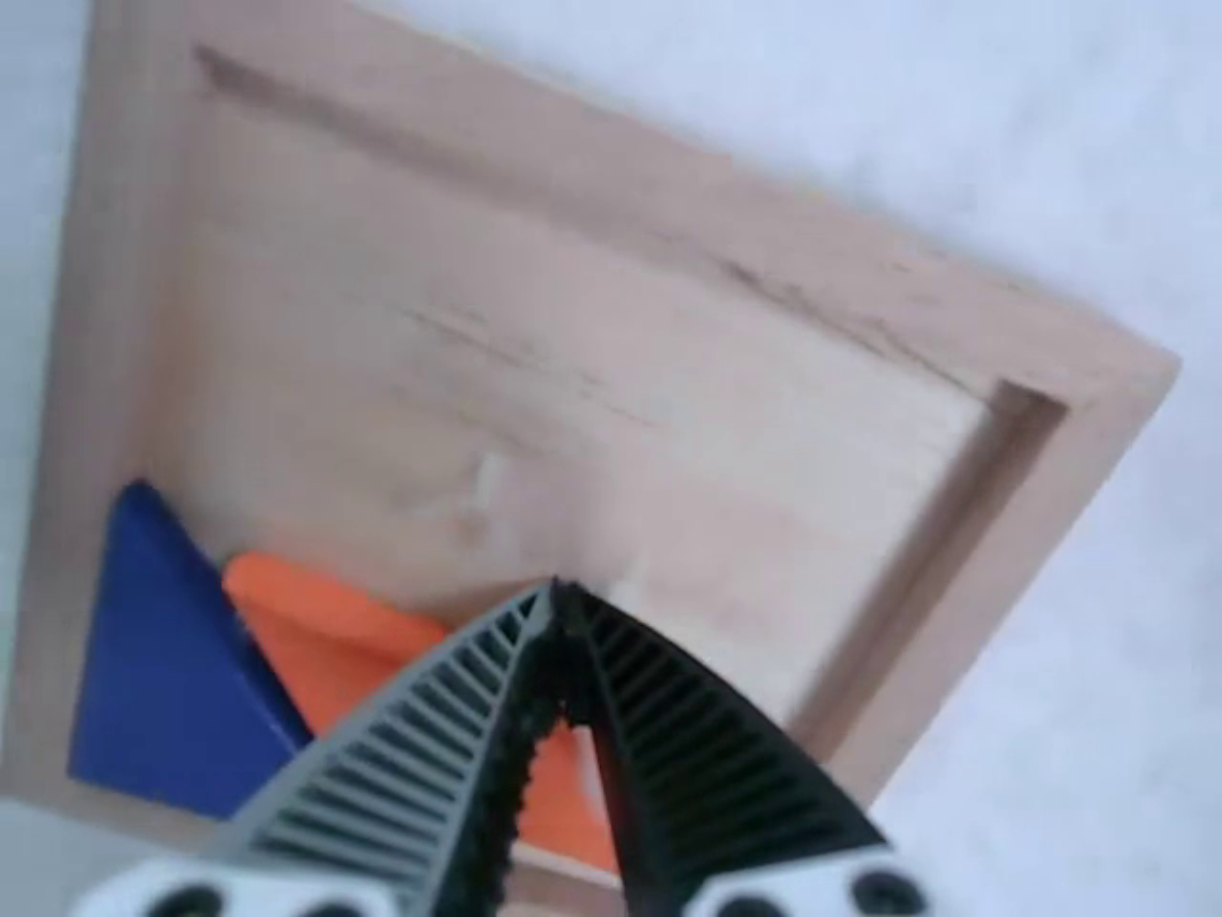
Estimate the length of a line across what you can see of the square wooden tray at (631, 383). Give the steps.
True size ≈ 13.2 cm
Opposite edges: (50, 382), (1088, 498)
Size in the image = sqrt((1088 - 50)^2 + (498 - 382)^2) = 1044 px
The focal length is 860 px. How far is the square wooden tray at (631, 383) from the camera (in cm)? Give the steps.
Depth = focal length * true size / size in the image = 860 * 13.2 / 1044 = 10.9 cm
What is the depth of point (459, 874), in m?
0.081
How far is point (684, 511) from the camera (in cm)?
11.3
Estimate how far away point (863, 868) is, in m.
0.077
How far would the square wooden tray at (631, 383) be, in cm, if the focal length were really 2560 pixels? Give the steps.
Depth = focal length * true size / size in the image = 2560 * 13.2 / 1044 = 32.4 cm
